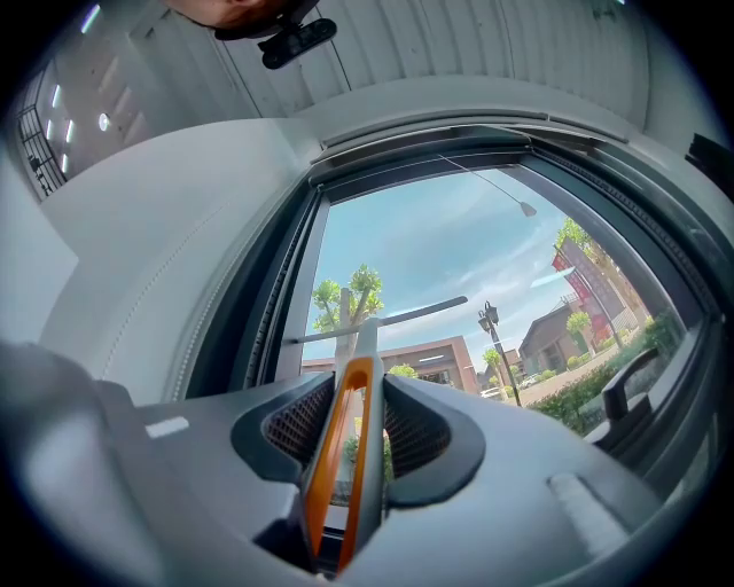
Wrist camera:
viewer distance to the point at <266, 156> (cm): 36.5
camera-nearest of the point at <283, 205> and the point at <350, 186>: point at <283, 205>
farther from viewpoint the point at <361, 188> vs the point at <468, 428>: point at <361, 188>
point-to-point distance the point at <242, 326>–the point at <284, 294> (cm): 7.8
